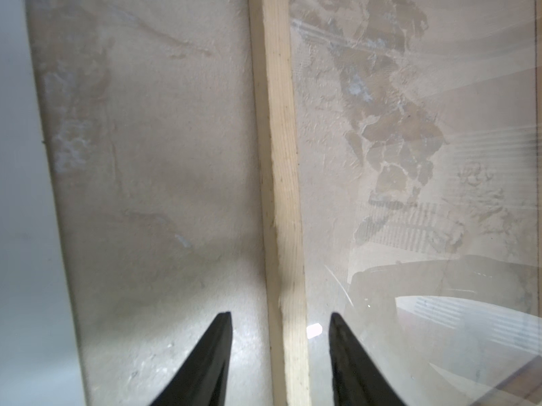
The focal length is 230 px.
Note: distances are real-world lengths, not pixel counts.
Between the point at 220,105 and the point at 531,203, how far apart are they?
1.100ft

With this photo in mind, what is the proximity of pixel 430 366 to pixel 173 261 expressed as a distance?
21.6 centimetres

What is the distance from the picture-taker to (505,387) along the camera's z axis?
0.739 feet

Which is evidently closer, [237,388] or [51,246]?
[51,246]

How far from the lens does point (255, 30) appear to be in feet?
0.396

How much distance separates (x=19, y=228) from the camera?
3.66 inches

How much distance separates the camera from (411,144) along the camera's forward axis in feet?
0.555

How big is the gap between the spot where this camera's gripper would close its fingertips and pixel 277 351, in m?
0.040

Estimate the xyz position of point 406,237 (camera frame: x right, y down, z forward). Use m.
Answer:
(0.104, 0.025, 0.170)

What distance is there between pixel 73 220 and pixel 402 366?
0.744ft

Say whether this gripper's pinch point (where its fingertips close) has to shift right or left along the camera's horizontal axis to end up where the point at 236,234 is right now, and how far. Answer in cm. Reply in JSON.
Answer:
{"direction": "left", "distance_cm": 2.1}

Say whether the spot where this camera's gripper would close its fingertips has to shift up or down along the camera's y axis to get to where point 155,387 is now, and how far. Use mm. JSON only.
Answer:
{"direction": "down", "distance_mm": 35}

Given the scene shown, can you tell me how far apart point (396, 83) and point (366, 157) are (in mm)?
61

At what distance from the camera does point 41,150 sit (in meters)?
0.093

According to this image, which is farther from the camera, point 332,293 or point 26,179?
point 332,293

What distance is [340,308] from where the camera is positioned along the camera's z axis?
0.493 ft

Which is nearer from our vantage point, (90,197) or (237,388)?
(90,197)

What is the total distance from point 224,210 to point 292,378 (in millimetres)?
88

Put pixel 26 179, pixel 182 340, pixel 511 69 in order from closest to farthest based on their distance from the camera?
pixel 26 179
pixel 182 340
pixel 511 69

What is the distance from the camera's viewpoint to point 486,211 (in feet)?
0.679

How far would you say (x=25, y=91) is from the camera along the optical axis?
0.090m

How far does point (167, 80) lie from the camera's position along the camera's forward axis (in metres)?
0.110

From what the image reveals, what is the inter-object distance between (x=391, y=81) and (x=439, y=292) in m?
0.164

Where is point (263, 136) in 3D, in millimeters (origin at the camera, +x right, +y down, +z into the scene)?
(-4, -33, 120)

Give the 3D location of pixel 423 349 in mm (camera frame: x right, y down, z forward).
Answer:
(123, 110, 181)

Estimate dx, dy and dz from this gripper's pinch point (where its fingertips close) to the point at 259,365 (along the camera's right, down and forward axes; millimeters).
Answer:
(-9, 38, 36)

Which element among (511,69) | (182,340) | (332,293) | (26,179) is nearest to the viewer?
(26,179)
